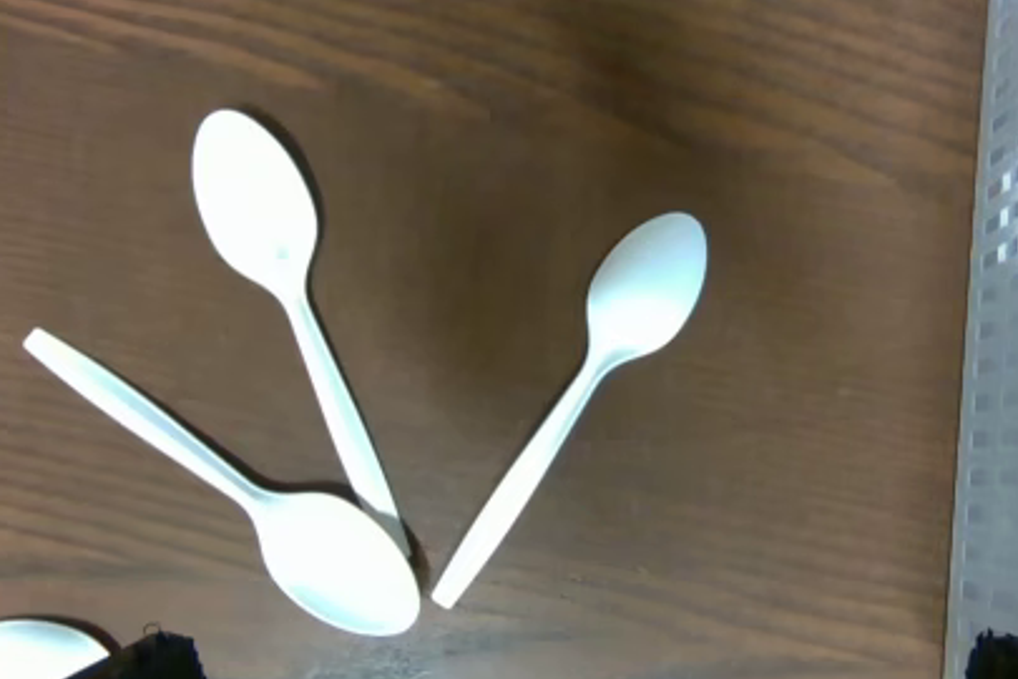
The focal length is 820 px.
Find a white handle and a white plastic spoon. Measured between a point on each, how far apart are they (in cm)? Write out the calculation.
White handle: pixel (114, 398), depth ≈ 28.5 cm
White plastic spoon: pixel (647, 287), depth ≈ 30.3 cm
Gap across the image ≈ 19.3 cm
Depth gap = 30.3 − 28.5 = 1.8 cm
Total distance = √(gap across the image² + depth gap²) = √(19.3² + 1.8²) = 19.4 cm
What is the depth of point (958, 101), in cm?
32.5
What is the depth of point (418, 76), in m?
0.307
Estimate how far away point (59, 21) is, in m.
0.297
